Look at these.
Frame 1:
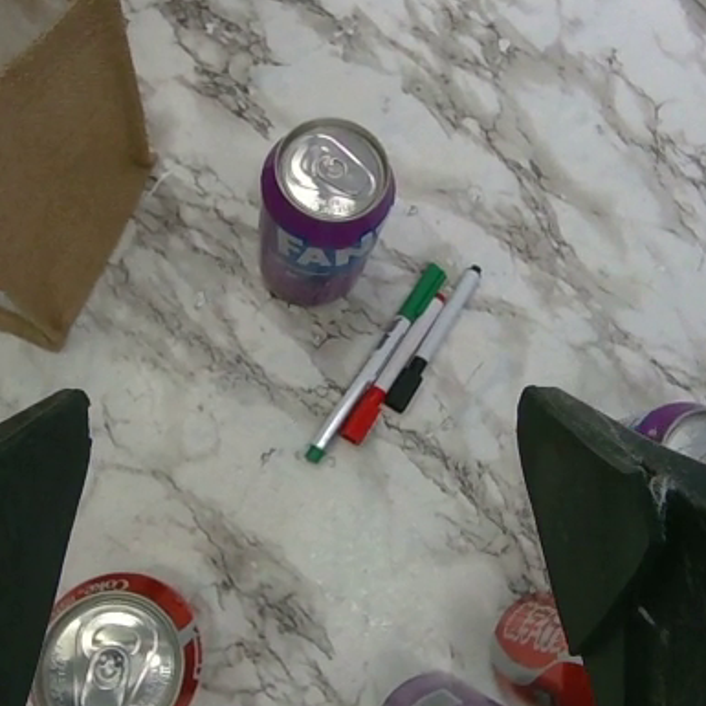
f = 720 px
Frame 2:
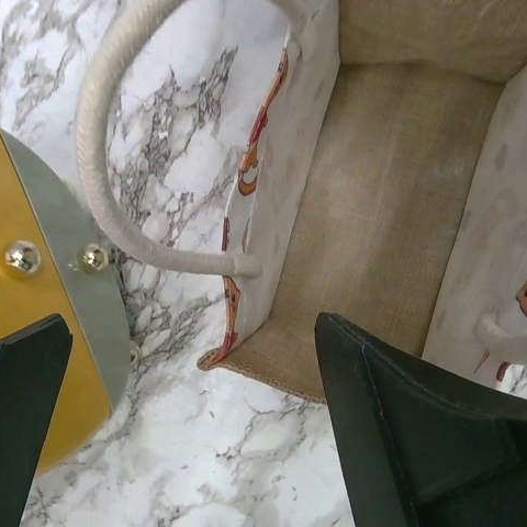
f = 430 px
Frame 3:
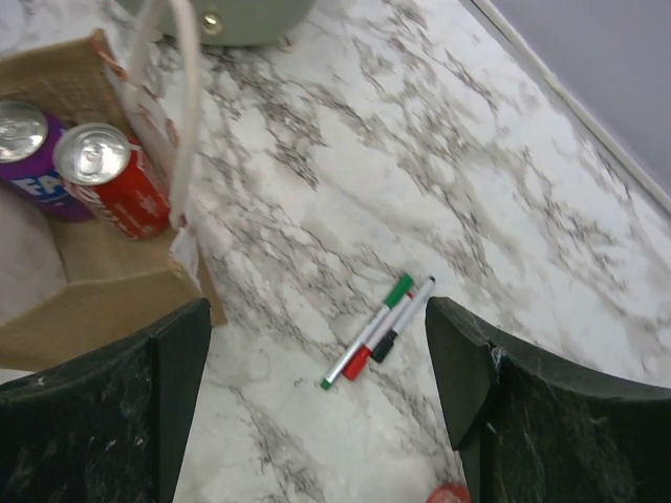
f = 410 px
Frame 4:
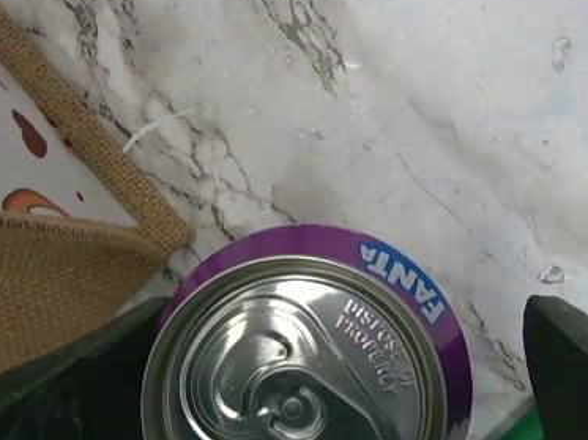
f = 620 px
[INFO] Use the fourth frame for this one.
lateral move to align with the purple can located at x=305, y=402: left 6 millimetres
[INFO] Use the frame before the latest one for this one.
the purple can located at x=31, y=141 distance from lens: 309 millimetres
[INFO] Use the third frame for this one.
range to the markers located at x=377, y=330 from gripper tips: 262 millimetres
